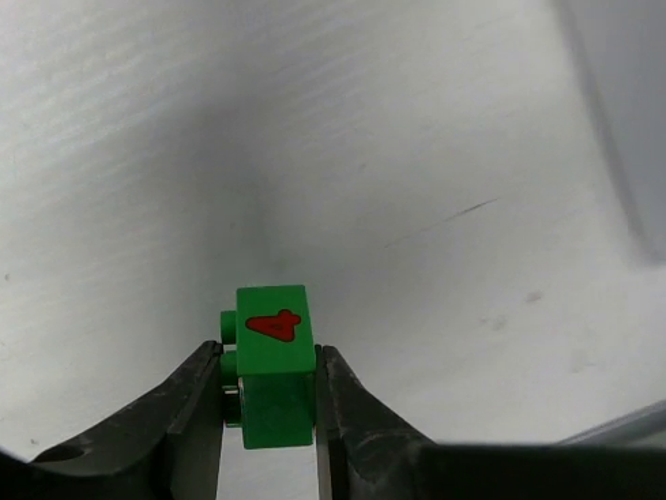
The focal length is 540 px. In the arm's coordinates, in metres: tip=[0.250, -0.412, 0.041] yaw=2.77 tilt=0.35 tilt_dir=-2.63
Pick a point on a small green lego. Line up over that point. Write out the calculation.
Small green lego: at (274, 371)
Where the gripper would land: (271, 356)
Offset right in the image ~ -0.002 m
Offset up in the image ~ 0.012 m (measured in the arm's xy plane; from this camera angle, the point appears below the landing spot)
Image right, in the arm's axes = (cos(yaw), sin(yaw)) = (cos(2.77), sin(2.77)) = (-0.932, 0.363)
Image up, in the arm's axes = (-sin(yaw), cos(yaw)) = (-0.363, -0.932)
Move = offset right * image right + offset up * image up = -0.002 * (-0.932, 0.363) + 0.012 * (-0.363, -0.932) = (-0.002, -0.012) m
Target = tip + move = (0.250, -0.412) + (-0.002, -0.012) = (0.248, -0.424) m
Distance to move = sqrt((-0.002)**2 + (-0.012)**2) = 0.012 m
Lined up to begin with (within 0.02 m)? 0.012 < 0.02, so yes
